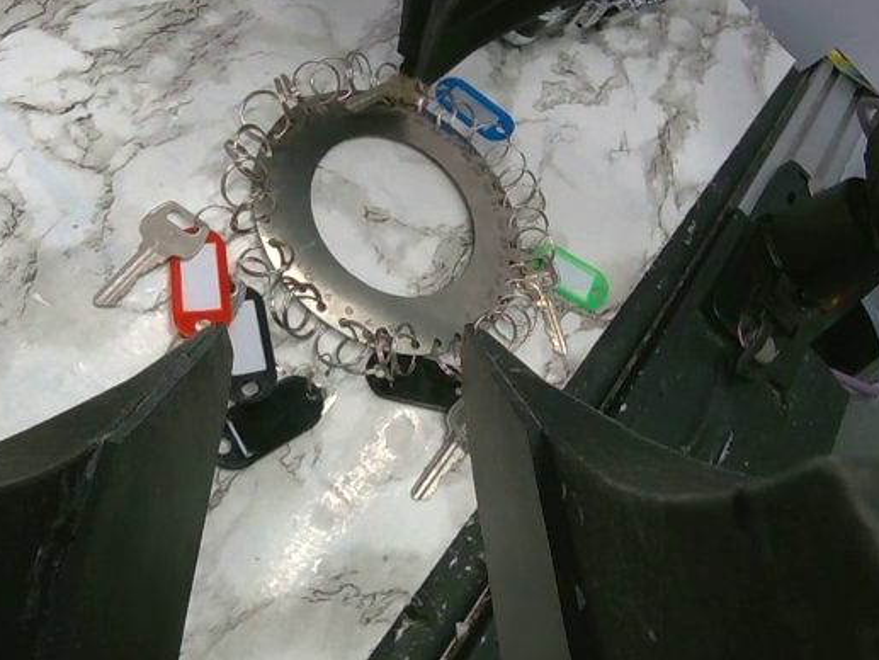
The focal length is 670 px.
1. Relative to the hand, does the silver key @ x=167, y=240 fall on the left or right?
left
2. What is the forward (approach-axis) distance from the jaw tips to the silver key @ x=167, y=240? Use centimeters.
approximately 9 cm
